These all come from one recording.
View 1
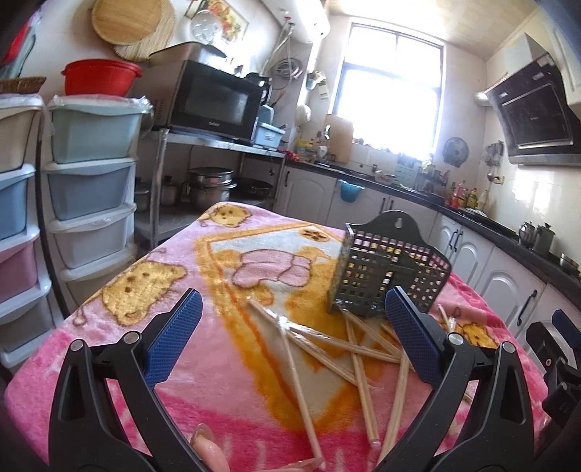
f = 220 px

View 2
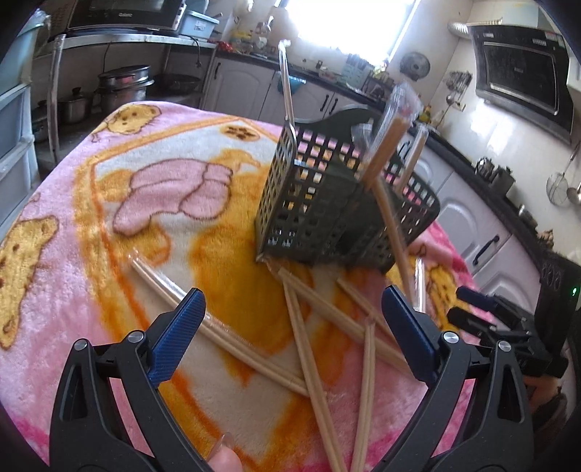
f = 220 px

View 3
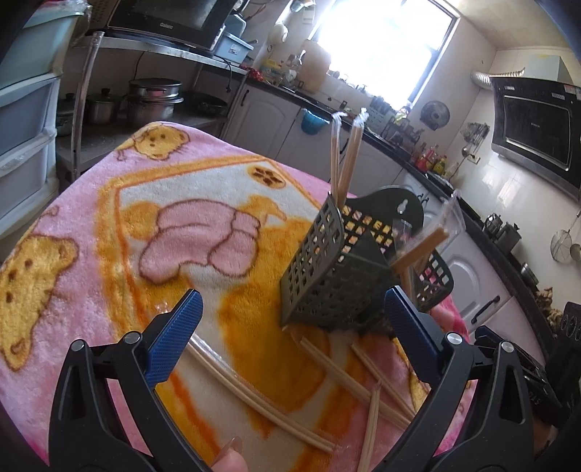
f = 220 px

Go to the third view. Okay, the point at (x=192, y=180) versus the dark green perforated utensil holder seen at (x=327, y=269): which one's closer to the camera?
The dark green perforated utensil holder seen at (x=327, y=269)
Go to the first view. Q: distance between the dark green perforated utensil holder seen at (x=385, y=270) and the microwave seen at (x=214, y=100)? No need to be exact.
802 mm
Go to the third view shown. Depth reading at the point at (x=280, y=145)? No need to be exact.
1451 mm
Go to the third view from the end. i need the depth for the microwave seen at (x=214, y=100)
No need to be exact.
703 mm
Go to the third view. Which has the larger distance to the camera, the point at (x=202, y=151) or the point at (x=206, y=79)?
The point at (x=206, y=79)
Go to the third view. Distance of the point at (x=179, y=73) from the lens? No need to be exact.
1035 mm
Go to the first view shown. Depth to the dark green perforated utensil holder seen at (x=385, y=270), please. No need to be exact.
289 mm
